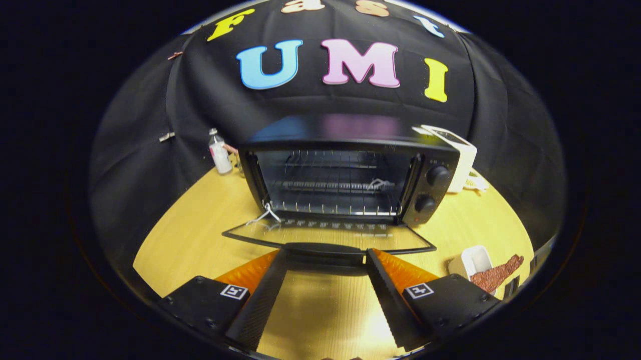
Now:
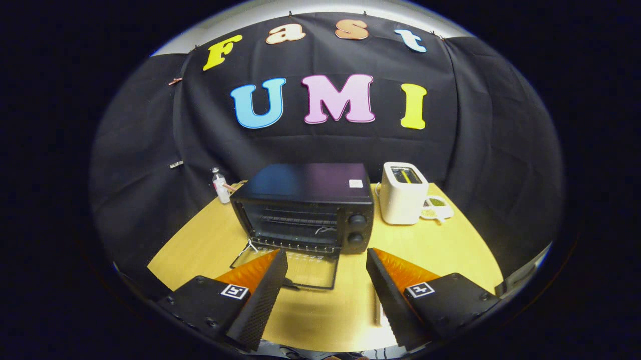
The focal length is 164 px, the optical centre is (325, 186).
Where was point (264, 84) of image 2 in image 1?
[277, 45]
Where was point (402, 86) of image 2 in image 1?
[426, 60]
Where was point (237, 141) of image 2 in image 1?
[240, 103]
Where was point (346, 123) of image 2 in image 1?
[369, 86]
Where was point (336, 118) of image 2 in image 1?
[359, 80]
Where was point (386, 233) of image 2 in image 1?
hidden
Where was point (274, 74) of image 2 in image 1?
[289, 37]
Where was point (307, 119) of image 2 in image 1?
[326, 78]
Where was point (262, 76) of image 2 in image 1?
[275, 38]
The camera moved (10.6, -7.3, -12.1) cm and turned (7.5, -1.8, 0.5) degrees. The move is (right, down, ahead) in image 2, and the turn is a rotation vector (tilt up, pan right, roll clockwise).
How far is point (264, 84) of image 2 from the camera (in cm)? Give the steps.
In image 1: (277, 45)
Lens distortion: too large to triangulate
Depth by eye ≈ 65.1 cm
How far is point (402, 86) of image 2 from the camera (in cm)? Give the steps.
In image 1: (426, 60)
Lens distortion: too large to triangulate
Depth by eye ≈ 63.1 cm
